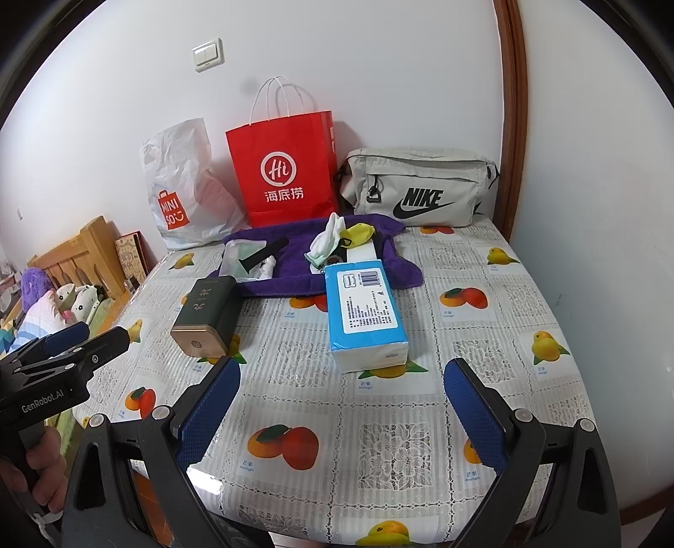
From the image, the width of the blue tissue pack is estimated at 86 mm.
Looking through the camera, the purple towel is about 531 mm away.
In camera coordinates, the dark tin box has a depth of 329 mm.
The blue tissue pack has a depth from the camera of 318 mm.
